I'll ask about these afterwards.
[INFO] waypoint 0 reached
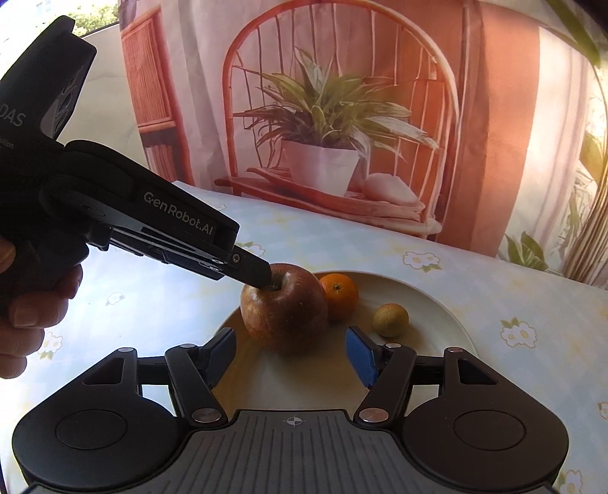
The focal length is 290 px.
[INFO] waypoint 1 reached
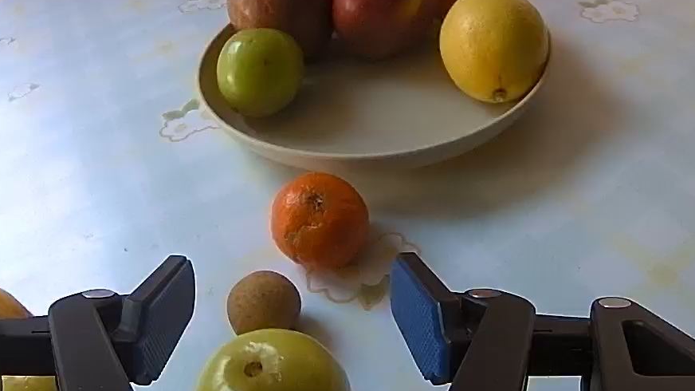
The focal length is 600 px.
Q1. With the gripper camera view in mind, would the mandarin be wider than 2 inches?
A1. no

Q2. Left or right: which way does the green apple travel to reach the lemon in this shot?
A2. right

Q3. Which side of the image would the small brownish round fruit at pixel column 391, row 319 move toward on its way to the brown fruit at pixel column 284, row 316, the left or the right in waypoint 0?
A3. left

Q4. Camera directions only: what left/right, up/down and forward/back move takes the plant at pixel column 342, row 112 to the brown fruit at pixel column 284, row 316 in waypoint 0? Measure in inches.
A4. left: 3.2, down: 10.2 and back: 7.7

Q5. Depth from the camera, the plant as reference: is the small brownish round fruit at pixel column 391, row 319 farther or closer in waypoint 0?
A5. closer

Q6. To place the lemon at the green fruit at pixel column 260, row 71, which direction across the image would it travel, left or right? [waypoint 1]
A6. left

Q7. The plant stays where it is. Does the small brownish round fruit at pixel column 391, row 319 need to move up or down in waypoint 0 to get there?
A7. up

